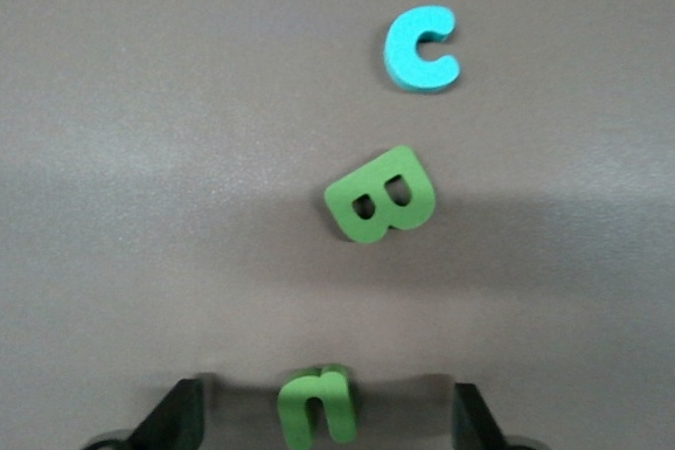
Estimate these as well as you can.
**How long do you think the small green letter at 367,182 is? (in centimeters) Roughly is fine.**
3

**Compared to 1cm, is the small green letter at 367,182 wider?**
yes

